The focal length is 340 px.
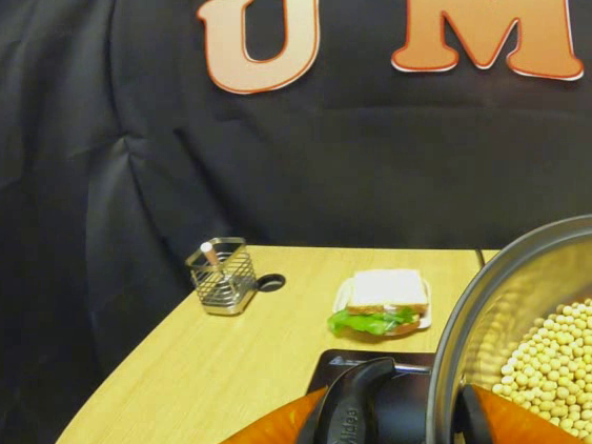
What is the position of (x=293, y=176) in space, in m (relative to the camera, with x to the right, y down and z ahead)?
(-0.007, -0.109, 0.700)

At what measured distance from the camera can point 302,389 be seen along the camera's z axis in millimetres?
334

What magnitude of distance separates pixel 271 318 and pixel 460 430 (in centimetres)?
41.4

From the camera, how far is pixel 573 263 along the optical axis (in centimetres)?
15.2

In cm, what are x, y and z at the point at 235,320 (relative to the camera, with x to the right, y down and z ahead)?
(-10.0, 16.6, 48.7)

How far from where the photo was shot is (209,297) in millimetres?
497

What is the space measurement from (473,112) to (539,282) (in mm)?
463

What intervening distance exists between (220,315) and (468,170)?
20.52 inches

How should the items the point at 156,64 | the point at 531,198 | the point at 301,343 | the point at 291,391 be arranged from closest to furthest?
1. the point at 291,391
2. the point at 301,343
3. the point at 531,198
4. the point at 156,64

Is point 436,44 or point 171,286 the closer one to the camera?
point 436,44

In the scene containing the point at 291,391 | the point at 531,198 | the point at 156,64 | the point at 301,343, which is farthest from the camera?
the point at 156,64

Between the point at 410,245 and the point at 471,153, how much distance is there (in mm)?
256

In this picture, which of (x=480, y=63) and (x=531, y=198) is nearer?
(x=480, y=63)

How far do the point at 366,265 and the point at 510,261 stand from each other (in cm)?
45.7

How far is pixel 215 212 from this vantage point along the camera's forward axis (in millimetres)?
844

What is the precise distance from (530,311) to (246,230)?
0.723 metres

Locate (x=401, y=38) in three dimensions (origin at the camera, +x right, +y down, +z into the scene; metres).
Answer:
(0.157, -0.373, 0.486)

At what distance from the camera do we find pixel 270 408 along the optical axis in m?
0.312

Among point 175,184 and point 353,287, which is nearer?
point 353,287

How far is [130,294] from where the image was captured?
0.736 metres

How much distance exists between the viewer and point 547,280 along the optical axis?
15.6cm

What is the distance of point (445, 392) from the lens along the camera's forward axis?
0.317 ft

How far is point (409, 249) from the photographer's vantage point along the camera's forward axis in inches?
24.82
